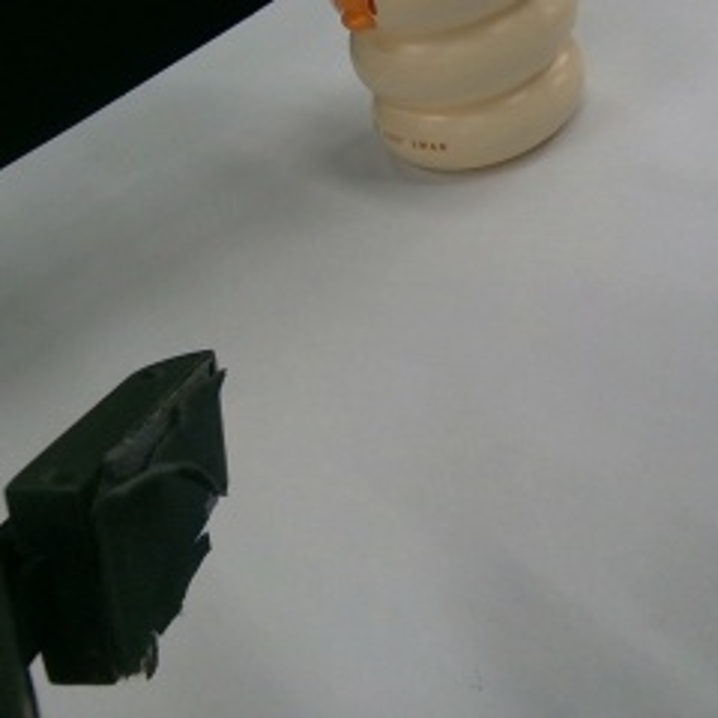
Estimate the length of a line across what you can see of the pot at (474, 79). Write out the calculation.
Actual size: about 9.8 cm
Opposite edges: (366, 86), (581, 86)
Size in the image = 581 - 366 = 215 px
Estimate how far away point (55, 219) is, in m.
0.384
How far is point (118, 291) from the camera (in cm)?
32.0
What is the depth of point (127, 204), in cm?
37.2
